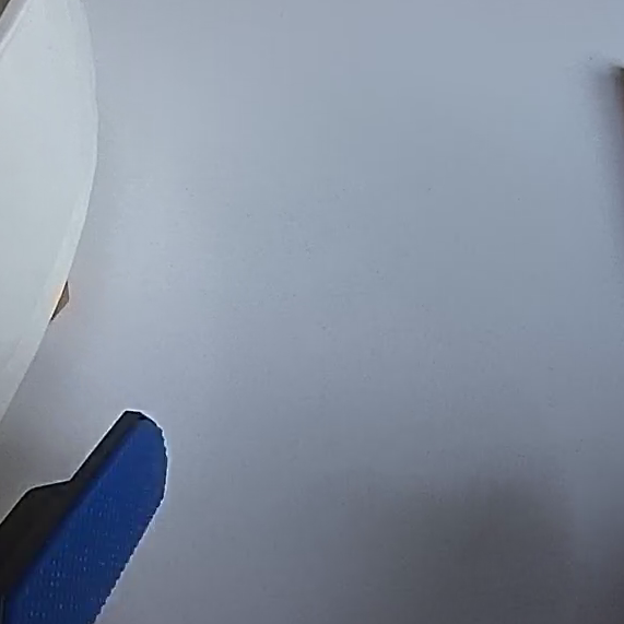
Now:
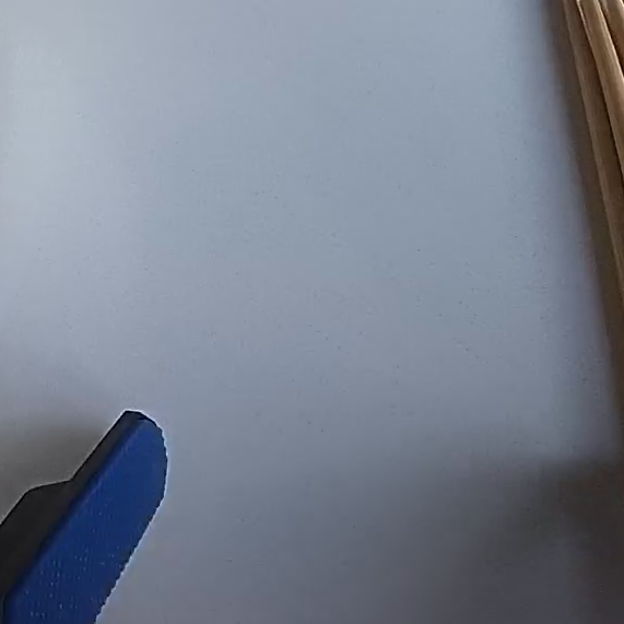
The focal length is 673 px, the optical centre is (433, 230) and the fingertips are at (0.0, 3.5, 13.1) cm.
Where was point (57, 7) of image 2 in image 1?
[153, 76]
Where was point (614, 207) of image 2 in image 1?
out of view
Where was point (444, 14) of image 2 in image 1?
[528, 92]
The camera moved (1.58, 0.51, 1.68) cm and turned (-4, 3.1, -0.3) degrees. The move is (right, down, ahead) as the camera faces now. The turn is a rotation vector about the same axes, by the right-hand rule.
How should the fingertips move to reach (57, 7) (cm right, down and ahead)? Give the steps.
Same point in image 1: (153, 76)
Lens distortion: too large to triangulate
Depth ≈ 18.7 cm
Right of the camera ≈ -12.3 cm
Down from the camera ≈ -7.3 cm
From the fingertips = (right, down, depth) - fingertips = (-12.3, -7.3, 18.7) - (0.0, 3.5, 13.1) = (-12.3, -10.8, 5.6) cm
Between the fingers? no
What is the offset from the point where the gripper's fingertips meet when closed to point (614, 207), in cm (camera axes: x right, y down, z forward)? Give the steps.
Same point in image 1: out of view, so can't triangulate
Depth ≈ 15.4 cm
Right of the camera ≈ 4.3 cm
Down from the camera ≈ -0.5 cm
From the fingertips = (right, down, depth) - fingertips = (4.3, -0.5, 15.4) - (0.0, 3.5, 13.1) = (4.3, -4.0, 2.3) cm
Between the fingers? no
